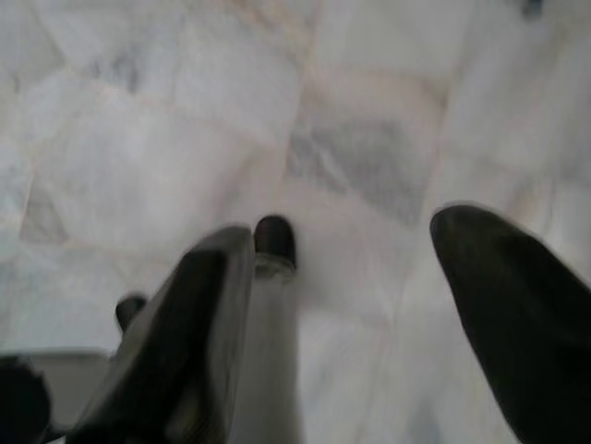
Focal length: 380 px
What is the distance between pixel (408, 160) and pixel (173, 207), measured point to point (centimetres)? 41.6 centimetres.
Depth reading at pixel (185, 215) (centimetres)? 65.6 centimetres.
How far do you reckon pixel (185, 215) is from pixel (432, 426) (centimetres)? 56.3 centimetres.
